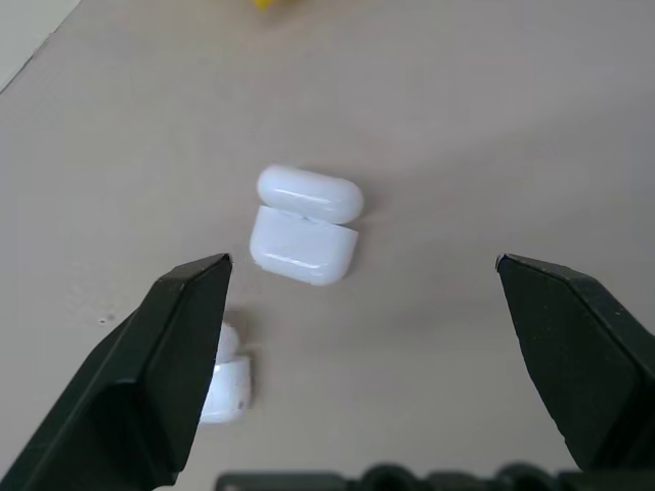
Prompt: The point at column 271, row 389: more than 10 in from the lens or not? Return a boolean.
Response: false

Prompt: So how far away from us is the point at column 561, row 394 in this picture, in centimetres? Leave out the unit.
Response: 7.7

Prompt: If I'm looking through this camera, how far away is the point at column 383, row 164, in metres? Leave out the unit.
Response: 0.197

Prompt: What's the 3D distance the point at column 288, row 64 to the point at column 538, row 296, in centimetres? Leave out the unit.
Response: 17.8

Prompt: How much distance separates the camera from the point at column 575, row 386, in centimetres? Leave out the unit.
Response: 7.2

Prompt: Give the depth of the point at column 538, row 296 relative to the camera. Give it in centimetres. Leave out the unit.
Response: 8.5

